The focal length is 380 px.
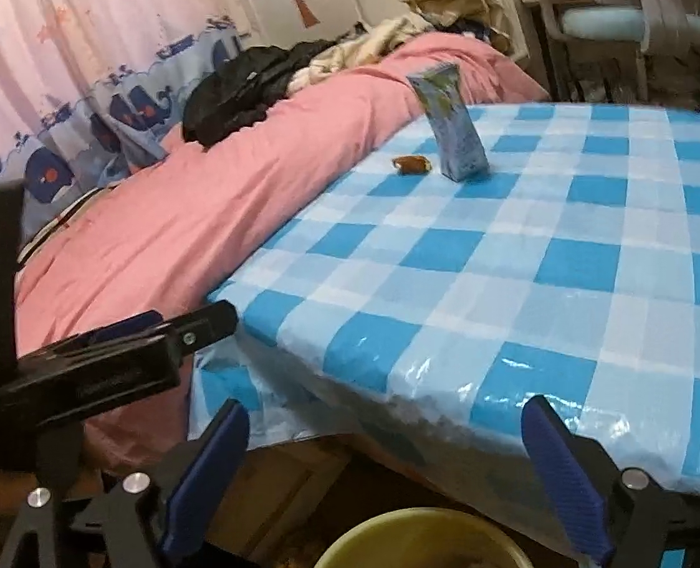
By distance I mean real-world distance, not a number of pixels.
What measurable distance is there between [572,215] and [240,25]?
1948mm

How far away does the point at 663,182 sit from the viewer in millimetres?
246

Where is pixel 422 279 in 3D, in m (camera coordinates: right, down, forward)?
(0.052, -0.004, 0.275)

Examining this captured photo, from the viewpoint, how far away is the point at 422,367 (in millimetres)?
210

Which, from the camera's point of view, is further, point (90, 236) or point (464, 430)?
point (90, 236)

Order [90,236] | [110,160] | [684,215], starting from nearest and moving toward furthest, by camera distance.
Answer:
[684,215]
[90,236]
[110,160]

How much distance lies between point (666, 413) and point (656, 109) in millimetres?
452

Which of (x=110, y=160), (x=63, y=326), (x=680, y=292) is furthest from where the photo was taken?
(x=110, y=160)

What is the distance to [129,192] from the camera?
1074mm

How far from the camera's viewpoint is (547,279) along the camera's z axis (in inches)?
8.83

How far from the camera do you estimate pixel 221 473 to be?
0.290ft

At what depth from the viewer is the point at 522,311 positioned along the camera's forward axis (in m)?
0.213

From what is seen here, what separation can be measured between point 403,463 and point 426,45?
923 mm

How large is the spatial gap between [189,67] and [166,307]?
4.955ft

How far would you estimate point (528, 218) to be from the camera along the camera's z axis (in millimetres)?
284

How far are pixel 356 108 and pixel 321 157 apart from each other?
0.164m

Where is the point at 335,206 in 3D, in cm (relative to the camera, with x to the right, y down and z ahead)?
(-1.8, -8.8, 43.1)

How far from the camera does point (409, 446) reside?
0.248 meters

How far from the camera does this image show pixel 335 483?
58.6 cm

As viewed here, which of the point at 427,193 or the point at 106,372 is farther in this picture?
the point at 427,193

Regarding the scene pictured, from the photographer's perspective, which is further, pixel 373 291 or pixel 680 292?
pixel 373 291

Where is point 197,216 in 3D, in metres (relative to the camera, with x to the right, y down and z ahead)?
(-0.202, -0.090, 0.473)

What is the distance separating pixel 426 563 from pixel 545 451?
1.416 feet
